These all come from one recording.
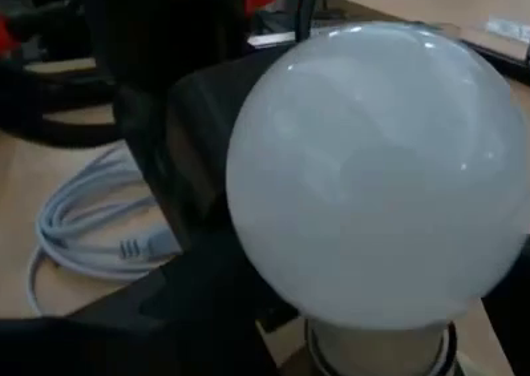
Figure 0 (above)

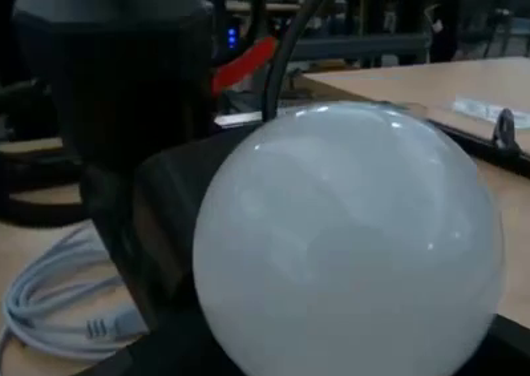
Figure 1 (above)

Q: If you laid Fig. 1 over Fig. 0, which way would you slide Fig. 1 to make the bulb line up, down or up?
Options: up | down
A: up
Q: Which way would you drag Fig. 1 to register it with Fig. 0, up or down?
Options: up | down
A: up
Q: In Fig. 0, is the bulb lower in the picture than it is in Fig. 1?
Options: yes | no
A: no
